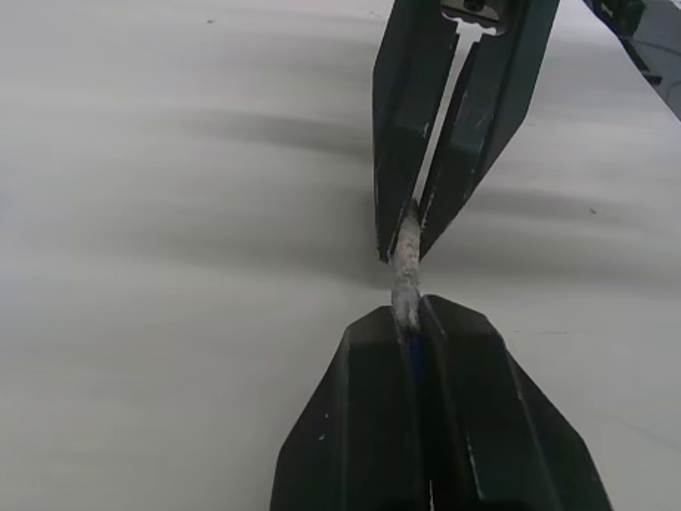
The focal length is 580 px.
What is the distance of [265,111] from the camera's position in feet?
0.670

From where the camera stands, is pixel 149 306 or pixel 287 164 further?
pixel 287 164

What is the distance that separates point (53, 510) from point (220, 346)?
3.9cm

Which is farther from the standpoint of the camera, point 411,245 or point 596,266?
point 596,266

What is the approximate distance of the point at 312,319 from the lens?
0.397 ft

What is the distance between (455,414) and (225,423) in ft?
0.164

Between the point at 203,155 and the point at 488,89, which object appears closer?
the point at 488,89

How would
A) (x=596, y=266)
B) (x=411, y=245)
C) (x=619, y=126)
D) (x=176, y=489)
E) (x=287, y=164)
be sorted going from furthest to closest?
(x=619, y=126) > (x=287, y=164) > (x=596, y=266) > (x=411, y=245) > (x=176, y=489)

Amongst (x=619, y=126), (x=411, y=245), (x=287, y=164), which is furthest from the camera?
(x=619, y=126)

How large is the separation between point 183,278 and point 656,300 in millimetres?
110

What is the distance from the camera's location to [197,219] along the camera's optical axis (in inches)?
5.90

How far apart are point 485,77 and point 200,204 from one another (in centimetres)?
8.0

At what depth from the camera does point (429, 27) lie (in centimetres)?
11.4

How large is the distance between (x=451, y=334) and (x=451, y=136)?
0.170ft

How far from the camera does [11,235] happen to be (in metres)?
0.143

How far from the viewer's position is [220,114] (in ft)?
0.657

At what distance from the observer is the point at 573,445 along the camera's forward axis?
0.065 meters

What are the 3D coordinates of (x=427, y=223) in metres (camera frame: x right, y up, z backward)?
(0.018, 0.007, -0.122)

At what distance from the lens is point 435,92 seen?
0.113m

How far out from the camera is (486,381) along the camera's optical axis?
7.0cm

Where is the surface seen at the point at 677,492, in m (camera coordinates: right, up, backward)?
(0.057, -0.040, -0.095)

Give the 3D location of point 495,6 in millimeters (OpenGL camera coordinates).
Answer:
(32, 52, -121)

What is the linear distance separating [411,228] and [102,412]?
0.224 ft
